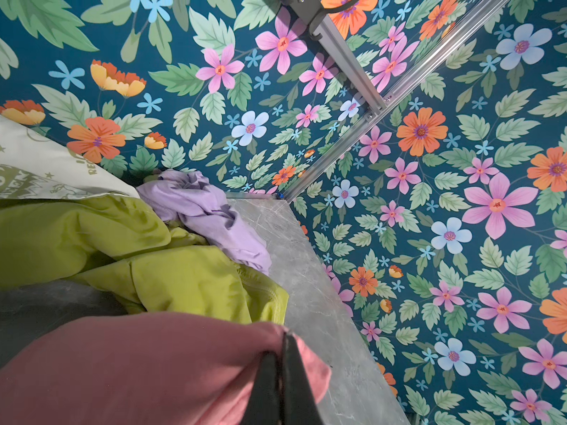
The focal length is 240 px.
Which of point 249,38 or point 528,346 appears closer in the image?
point 249,38

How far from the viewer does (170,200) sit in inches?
14.39

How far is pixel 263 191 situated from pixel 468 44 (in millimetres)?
643

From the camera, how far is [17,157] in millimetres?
250

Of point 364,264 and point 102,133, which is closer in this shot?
point 102,133

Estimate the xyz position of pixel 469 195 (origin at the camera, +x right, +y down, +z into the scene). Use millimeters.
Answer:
(465, -40, 591)

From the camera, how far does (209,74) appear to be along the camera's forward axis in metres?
0.373

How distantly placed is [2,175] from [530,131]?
88.6 cm

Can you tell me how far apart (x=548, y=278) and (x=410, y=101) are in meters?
0.503

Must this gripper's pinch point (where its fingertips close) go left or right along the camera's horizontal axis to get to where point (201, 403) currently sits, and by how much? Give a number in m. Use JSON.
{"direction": "left", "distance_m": 0.030}

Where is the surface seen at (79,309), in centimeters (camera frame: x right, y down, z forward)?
(-25.3, 11.2, 29.3)

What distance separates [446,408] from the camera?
63.4 centimetres

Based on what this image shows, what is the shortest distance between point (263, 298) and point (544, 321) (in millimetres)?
638

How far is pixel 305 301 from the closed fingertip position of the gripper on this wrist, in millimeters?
536

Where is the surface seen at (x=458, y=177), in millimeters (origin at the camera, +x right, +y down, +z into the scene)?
(446, -82, 603)

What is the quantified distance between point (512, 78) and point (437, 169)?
0.228 metres

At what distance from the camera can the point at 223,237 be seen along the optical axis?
1.251ft

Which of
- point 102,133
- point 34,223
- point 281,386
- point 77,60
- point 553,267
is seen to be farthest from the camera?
point 553,267

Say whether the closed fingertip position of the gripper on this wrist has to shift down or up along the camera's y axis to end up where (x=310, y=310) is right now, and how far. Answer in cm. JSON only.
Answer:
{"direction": "down", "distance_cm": 18.0}

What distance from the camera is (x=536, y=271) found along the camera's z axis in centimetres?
52.6

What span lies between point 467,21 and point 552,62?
194 mm

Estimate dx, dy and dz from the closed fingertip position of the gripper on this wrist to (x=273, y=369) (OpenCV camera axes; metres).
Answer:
(-0.003, -0.006, -0.020)

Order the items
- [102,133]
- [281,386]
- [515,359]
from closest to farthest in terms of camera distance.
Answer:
[281,386]
[102,133]
[515,359]

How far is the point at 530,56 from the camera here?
0.522 m

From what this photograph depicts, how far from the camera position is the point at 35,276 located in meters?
0.236

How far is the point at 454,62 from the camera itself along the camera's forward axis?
0.600 metres

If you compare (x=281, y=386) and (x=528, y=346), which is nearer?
(x=281, y=386)
